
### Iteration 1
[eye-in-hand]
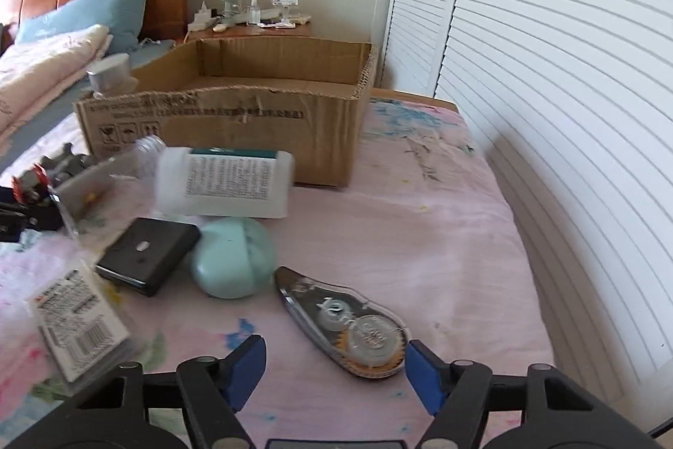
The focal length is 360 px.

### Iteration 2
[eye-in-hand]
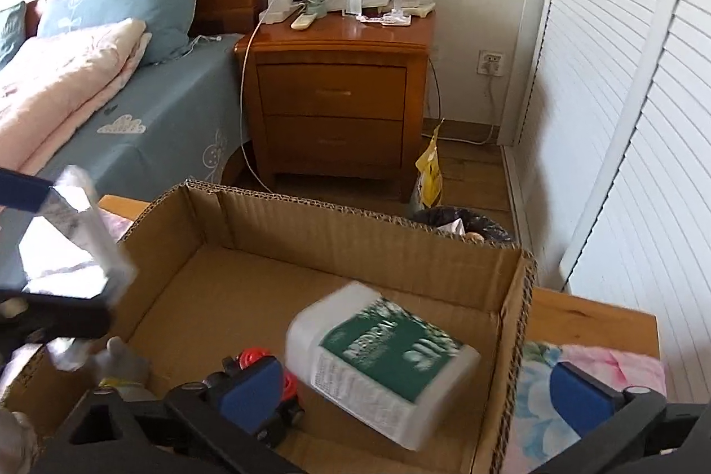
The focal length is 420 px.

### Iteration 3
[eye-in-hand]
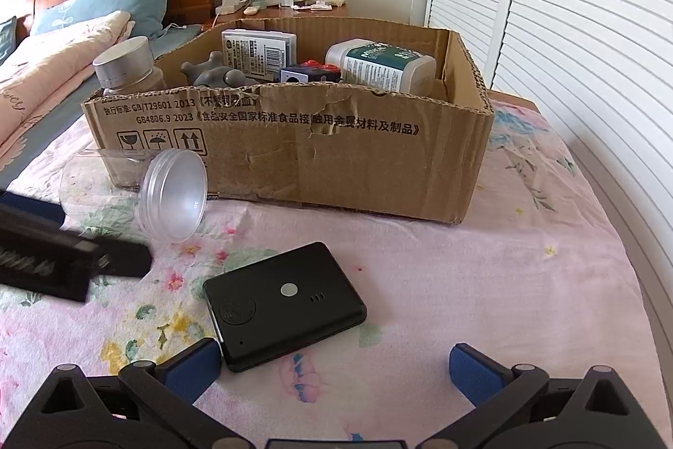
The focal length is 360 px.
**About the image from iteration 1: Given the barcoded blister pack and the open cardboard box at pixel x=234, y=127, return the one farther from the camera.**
open cardboard box

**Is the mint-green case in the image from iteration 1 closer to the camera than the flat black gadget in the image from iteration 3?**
No.

